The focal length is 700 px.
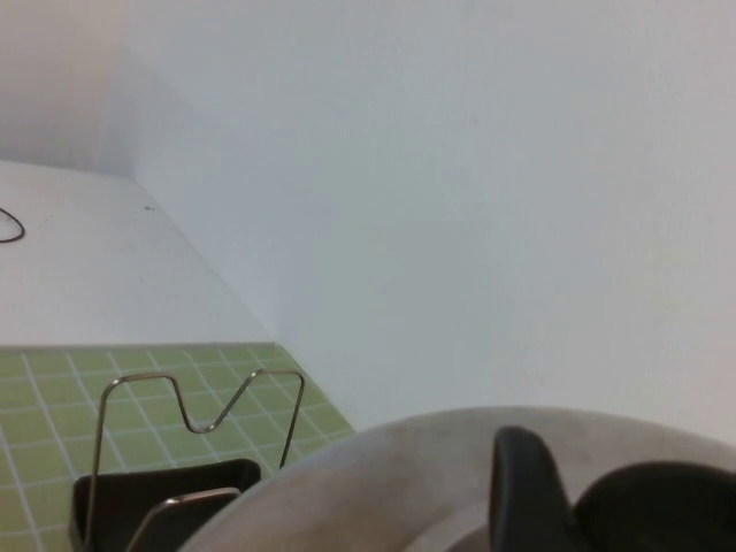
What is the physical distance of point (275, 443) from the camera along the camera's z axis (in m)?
0.648

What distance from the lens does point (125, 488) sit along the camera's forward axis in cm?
53.2

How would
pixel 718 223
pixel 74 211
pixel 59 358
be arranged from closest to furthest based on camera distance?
1. pixel 718 223
2. pixel 59 358
3. pixel 74 211

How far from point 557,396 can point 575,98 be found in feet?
0.738

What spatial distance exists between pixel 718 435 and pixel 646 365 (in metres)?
0.062

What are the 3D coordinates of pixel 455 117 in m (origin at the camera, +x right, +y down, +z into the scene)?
(0.078, -0.150, 0.605)

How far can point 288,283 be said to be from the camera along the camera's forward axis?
80.5 cm

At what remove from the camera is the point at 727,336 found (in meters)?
0.441

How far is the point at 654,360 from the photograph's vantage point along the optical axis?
0.478m

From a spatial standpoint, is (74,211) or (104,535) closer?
(104,535)

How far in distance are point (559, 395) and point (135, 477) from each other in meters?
0.333

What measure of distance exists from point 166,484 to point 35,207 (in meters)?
0.547

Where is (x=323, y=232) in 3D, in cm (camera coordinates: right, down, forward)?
(-4.5, -6.3, 75.1)

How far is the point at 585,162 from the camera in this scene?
1.686ft

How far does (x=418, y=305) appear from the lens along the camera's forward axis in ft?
2.130

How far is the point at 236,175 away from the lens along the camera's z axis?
878 mm

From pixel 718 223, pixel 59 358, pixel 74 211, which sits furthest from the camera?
pixel 74 211

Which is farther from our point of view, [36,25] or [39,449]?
[36,25]

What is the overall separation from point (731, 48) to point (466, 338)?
0.292 metres

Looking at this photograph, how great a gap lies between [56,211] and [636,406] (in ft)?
2.553

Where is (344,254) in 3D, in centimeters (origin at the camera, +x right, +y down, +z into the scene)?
(-2.2, -3.8, 72.7)

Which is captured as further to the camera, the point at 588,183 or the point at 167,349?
the point at 167,349

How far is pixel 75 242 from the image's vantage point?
0.883 meters
